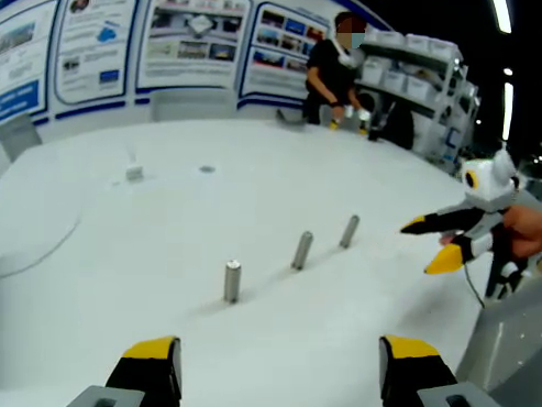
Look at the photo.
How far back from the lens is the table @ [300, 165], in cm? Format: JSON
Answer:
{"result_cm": 65.8}
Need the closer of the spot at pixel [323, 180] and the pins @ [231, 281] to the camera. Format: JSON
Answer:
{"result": "pins @ [231, 281]"}
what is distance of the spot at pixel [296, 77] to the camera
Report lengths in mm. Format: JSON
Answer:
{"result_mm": 2395}
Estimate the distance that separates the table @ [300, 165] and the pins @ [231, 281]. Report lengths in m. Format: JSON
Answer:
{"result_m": 0.495}
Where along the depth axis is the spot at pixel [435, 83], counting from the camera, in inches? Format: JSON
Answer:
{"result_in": 104.3}
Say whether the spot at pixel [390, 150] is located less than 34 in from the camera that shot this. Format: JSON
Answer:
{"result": false}
